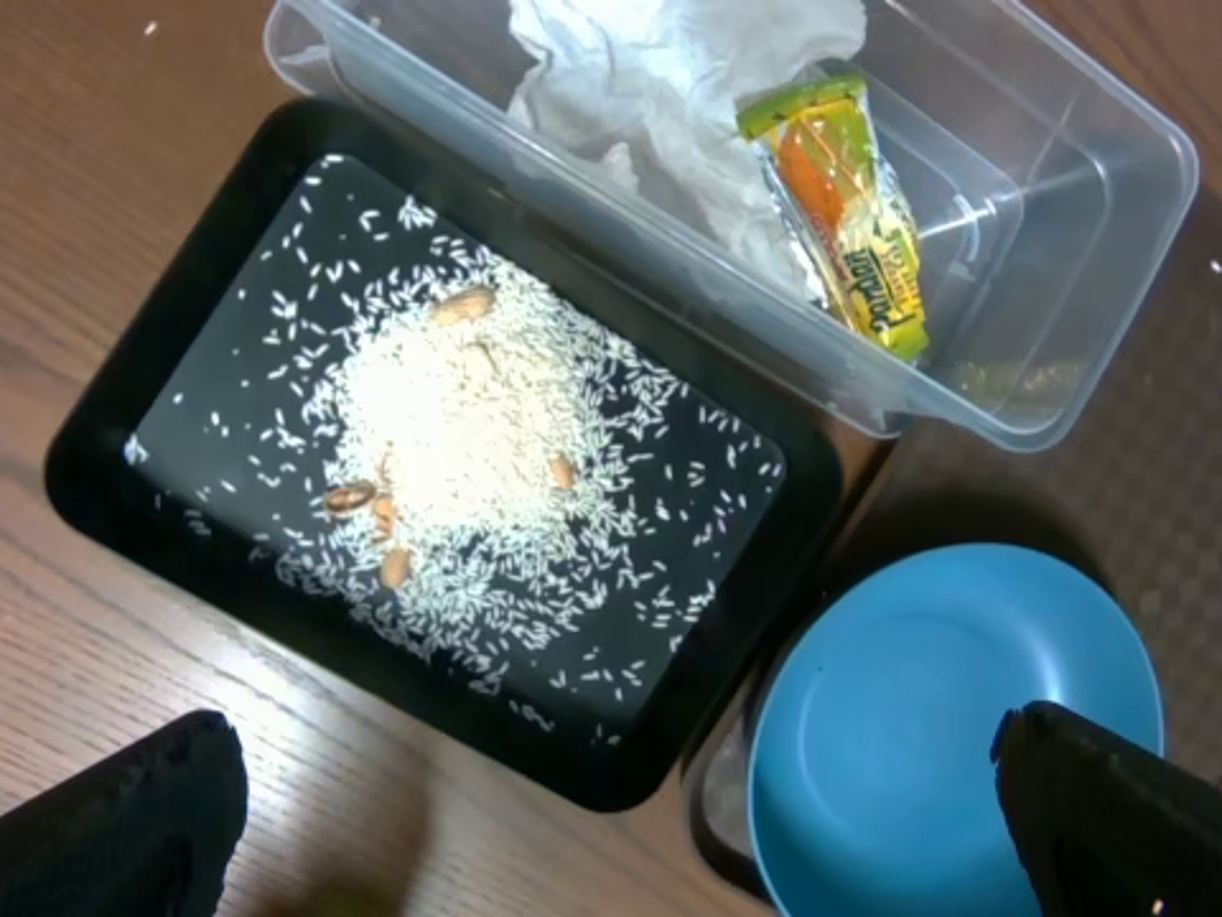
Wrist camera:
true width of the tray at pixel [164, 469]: 0.210 m
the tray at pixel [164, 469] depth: 0.337 m
